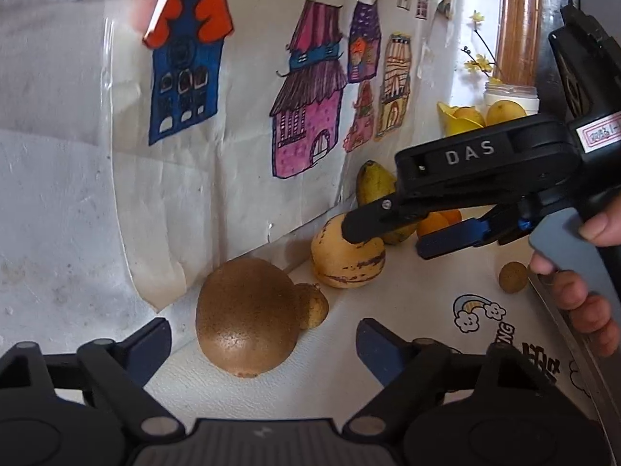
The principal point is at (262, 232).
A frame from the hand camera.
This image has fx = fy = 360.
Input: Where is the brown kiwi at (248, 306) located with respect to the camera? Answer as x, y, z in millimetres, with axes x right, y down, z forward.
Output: (-7, 33, 168)
